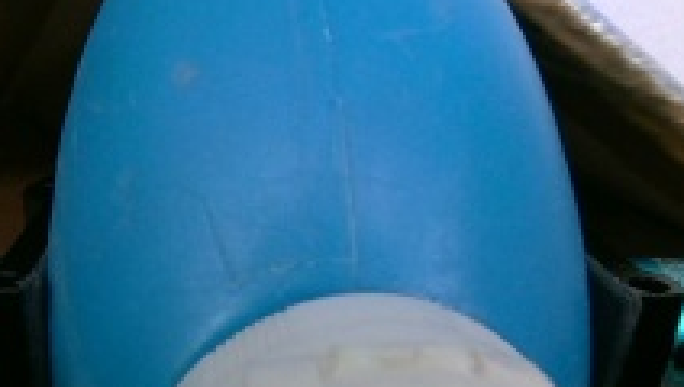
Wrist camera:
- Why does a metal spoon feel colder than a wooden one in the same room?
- Metal conducts heat away from your hand faster than wood does.
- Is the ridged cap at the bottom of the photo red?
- No, it's white or pale grey.
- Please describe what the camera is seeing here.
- A blue plastic container with a pale, ridged cap fills most of the view, seen very close up. Its surface has a seam and some light scratches. Dark parts that look like gripper fingers sit at the left and right edges, with brownish surroundings behind.
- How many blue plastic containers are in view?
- Just one.
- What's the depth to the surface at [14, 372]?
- 0.076m
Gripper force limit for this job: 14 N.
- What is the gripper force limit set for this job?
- The gripper force limit is 14 N.
